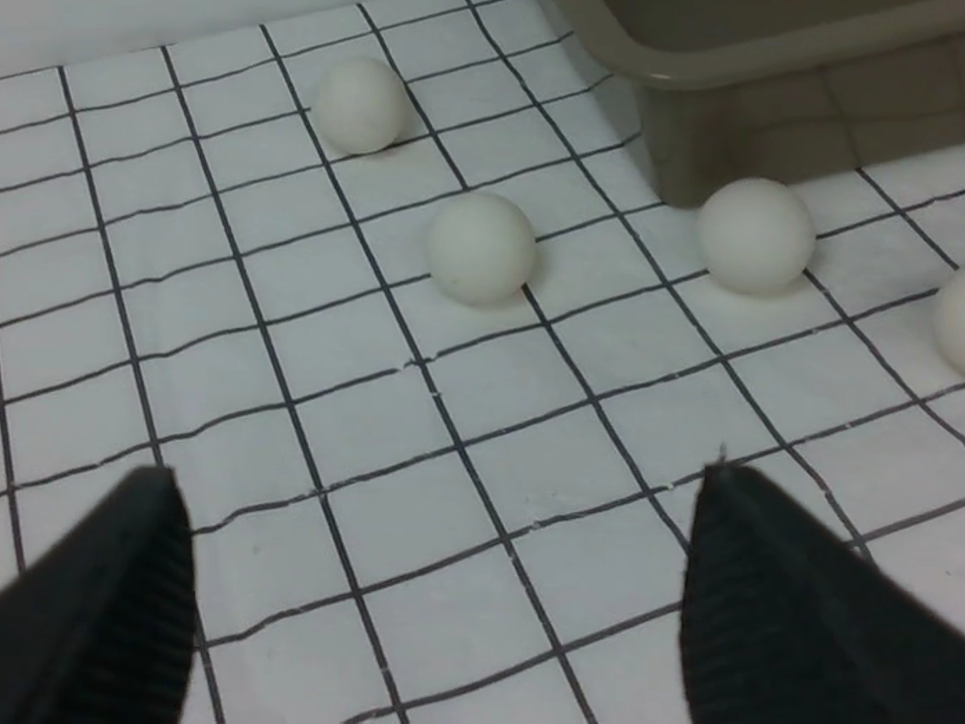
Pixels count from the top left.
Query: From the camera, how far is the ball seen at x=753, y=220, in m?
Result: 0.434 m
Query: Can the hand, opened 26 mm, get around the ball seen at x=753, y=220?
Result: no
